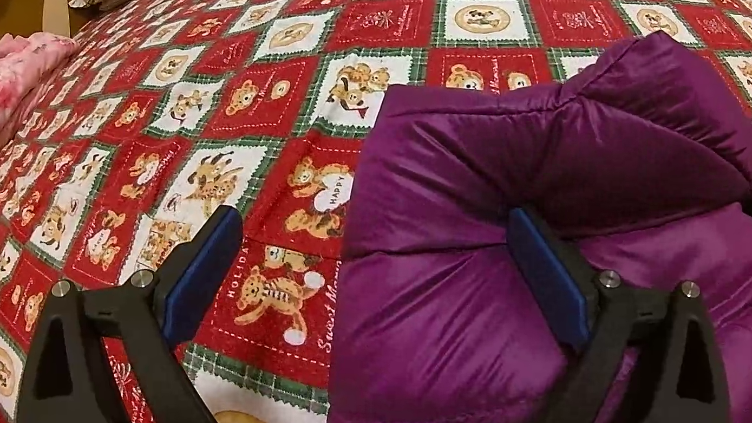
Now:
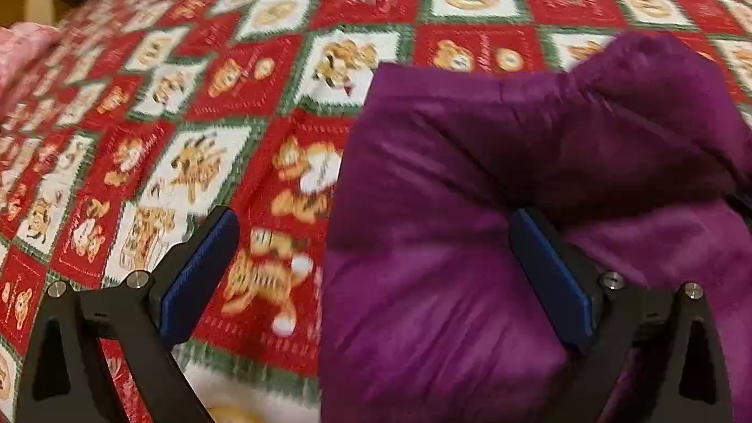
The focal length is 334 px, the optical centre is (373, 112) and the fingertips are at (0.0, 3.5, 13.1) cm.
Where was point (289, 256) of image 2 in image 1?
[302, 271]
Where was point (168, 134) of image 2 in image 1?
[185, 150]
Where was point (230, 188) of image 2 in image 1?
[246, 205]
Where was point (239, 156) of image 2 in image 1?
[254, 174]
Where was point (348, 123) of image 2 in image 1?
[361, 144]
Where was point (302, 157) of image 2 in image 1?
[317, 177]
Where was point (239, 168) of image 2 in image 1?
[255, 186]
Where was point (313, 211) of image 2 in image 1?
[326, 228]
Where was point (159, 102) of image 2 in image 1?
[176, 118]
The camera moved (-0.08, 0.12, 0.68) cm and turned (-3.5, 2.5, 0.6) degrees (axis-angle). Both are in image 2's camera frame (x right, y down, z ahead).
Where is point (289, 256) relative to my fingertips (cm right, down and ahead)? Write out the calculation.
Match in image 1: (302, 271)
Lens distortion: too large to triangulate
Depth: about 14.7 cm
Right of the camera: about -4.0 cm
Down from the camera: about 6.9 cm
From the fingertips = (right, down, depth) - fingertips = (-4.0, 6.9, 14.7) - (0.0, 3.5, 13.1) = (-4.0, 3.4, 1.6) cm
Between the fingers? no
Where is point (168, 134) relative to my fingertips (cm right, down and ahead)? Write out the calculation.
Match in image 1: (185, 150)
Lens distortion: too large to triangulate
Depth: about 23.5 cm
Right of the camera: about -16.7 cm
Down from the camera: about 1.8 cm
From the fingertips = (right, down, depth) - fingertips = (-16.7, 1.8, 23.5) - (0.0, 3.5, 13.1) = (-16.7, -1.7, 10.4) cm
Between the fingers? no
